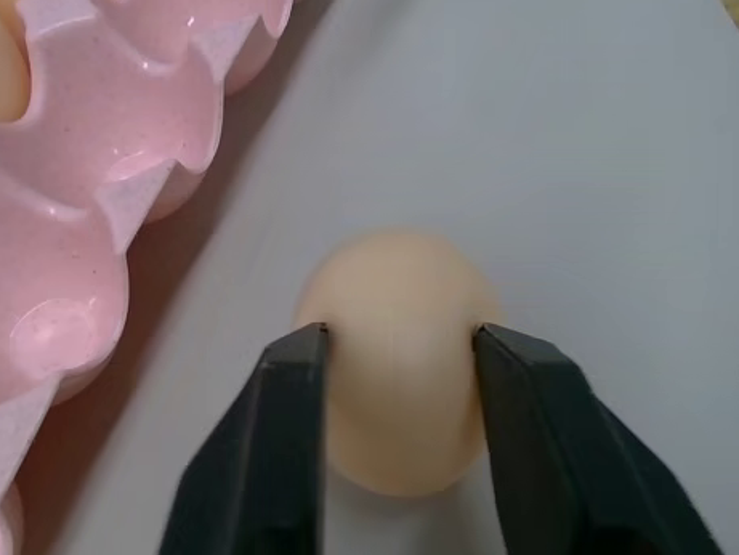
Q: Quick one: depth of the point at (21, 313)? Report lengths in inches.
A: Maybe 4.9 inches.
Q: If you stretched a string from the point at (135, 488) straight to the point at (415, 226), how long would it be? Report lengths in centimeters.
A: Somewhere around 8.1 centimeters.
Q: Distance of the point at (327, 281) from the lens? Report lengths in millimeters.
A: Roughly 113 millimeters.
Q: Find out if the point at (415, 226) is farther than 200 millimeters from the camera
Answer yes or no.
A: no
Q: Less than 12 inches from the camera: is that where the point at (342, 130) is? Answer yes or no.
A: yes
